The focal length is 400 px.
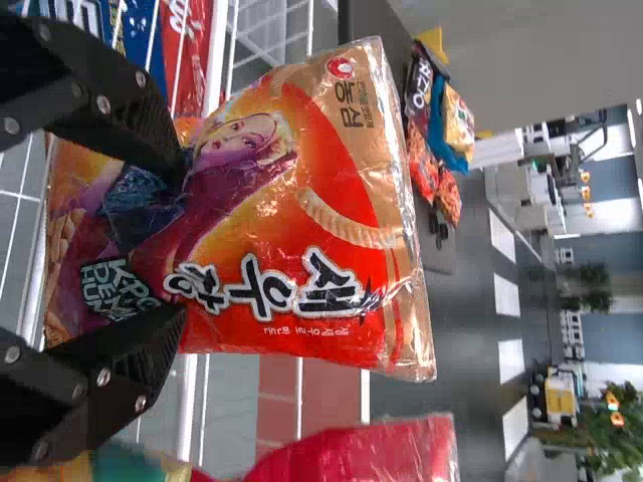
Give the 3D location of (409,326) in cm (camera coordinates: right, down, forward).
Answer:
(3.6, 3.8, 17.1)

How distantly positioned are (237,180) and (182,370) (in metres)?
0.177

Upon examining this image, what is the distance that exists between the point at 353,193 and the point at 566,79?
174.7cm

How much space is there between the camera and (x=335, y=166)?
16.2cm

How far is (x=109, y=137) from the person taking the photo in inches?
4.99

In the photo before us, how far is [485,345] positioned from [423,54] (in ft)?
13.296

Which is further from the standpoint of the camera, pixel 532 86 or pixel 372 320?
pixel 532 86

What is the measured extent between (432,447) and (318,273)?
3.83 inches

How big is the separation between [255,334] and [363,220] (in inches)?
2.57

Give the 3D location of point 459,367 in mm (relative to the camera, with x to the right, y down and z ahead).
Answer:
(1268, 1222, 3741)

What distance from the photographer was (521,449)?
518.3 cm

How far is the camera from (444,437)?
18.1 cm

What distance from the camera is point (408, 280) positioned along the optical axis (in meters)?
0.170

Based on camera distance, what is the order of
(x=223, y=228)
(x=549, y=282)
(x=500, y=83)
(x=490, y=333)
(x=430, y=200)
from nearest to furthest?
(x=223, y=228) → (x=430, y=200) → (x=500, y=83) → (x=490, y=333) → (x=549, y=282)

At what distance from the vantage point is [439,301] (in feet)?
11.481

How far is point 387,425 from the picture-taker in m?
0.176

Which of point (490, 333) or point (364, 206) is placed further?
point (490, 333)

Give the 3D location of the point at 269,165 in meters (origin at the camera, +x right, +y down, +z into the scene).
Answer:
(-0.022, -0.030, 0.159)

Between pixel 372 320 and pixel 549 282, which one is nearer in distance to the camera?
pixel 372 320

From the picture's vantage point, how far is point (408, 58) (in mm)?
1226

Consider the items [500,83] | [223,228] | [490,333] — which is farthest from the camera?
[490,333]

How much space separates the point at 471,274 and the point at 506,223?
2416 mm

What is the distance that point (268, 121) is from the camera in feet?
0.548
